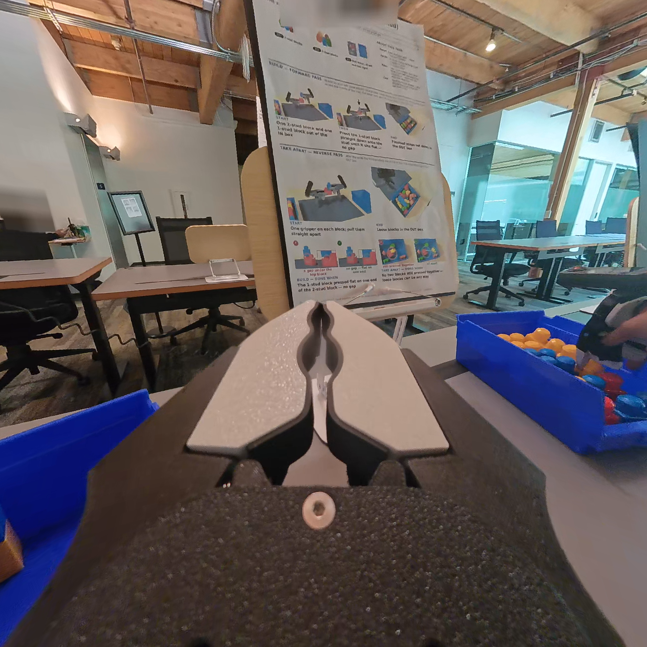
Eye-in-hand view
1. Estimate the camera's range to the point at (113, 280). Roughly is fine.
60 inches.
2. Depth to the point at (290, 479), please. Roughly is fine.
13 inches.
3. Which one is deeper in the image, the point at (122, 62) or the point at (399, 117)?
The point at (122, 62).
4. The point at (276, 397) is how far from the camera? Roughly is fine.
3 inches.
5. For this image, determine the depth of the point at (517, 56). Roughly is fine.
170 inches.
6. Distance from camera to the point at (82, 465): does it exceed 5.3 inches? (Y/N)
Y.
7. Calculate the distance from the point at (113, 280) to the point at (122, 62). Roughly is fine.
205 inches.
